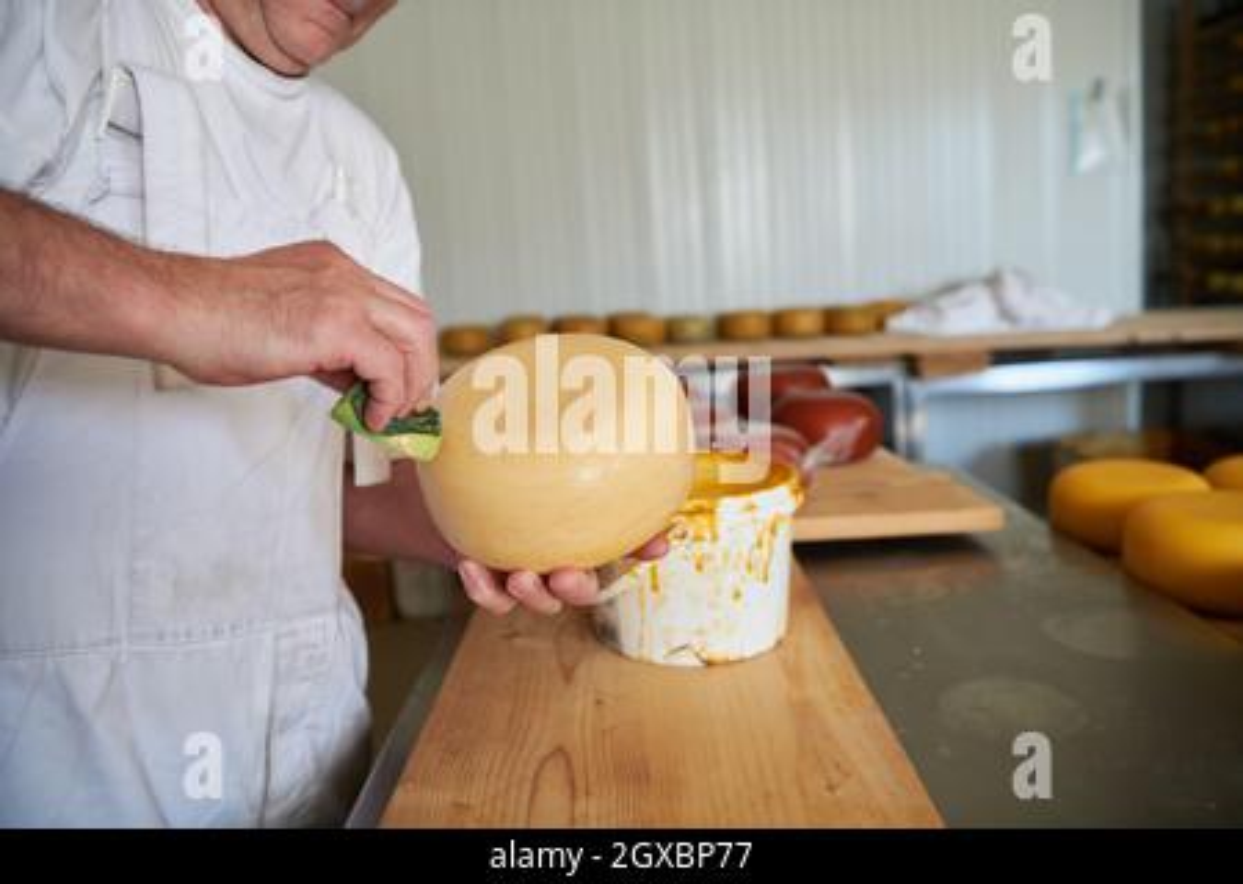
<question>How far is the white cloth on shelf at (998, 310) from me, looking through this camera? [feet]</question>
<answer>11.8 ft</answer>
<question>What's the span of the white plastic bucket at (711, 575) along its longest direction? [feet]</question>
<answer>0.8 ft</answer>
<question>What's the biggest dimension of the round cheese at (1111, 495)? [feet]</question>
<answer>0.6 ft</answer>
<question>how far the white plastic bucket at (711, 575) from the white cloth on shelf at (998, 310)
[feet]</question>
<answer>8.1 ft</answer>
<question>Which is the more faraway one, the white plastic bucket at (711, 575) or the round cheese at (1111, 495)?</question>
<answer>the round cheese</answer>
